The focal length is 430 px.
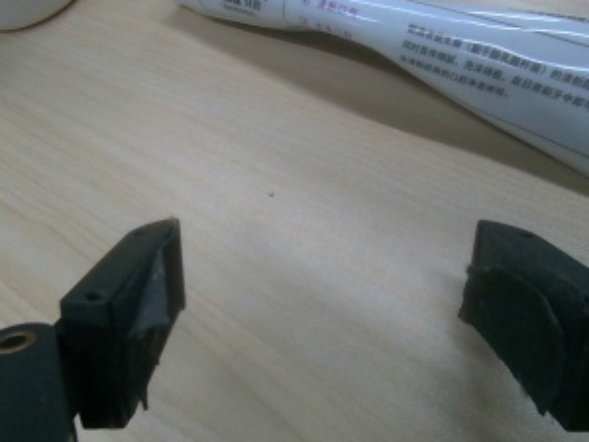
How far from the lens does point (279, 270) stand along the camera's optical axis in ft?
0.42

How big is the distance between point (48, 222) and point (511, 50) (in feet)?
0.51

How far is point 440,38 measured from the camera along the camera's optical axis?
0.383 ft

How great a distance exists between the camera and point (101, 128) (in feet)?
0.54

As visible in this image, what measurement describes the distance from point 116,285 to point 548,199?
11.6 cm

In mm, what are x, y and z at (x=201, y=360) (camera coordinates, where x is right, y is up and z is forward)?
(-27, -40, 121)

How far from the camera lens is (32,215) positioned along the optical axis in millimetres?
153

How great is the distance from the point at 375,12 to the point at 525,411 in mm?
112

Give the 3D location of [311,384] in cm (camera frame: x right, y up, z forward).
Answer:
(0.4, -4.3, 11.3)

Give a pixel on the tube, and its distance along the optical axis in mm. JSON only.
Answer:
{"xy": [480, 63], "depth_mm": 115}

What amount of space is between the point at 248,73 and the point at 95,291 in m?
0.12

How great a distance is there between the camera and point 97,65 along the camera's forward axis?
181mm

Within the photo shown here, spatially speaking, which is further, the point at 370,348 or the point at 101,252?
the point at 101,252

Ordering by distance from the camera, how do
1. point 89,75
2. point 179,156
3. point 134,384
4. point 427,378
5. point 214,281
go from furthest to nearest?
point 89,75 → point 179,156 → point 214,281 → point 427,378 → point 134,384

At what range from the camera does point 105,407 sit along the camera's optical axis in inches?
2.69

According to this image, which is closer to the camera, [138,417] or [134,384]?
[134,384]

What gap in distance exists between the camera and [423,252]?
12.3cm

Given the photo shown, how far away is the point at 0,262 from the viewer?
146 mm
